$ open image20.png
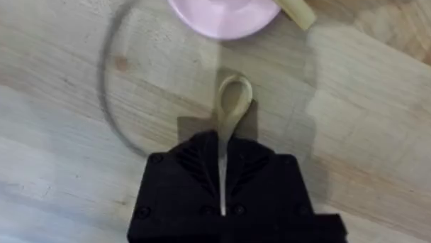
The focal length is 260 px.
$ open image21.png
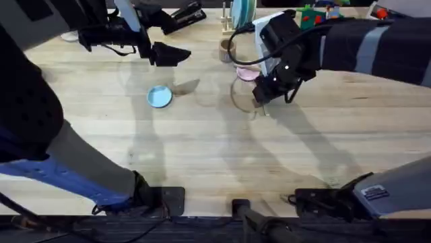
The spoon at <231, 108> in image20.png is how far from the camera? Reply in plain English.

Somewhere near 197mm.

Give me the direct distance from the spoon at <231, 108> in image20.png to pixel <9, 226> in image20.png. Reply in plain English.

It's about 248mm.

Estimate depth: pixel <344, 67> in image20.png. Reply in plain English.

Depth: 182mm.

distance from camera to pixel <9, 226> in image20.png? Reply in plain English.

257mm from the camera.

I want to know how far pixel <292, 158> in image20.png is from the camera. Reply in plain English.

Roughly 159mm.

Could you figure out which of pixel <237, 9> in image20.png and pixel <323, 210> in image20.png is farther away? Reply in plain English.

My answer is pixel <323, 210> in image20.png.

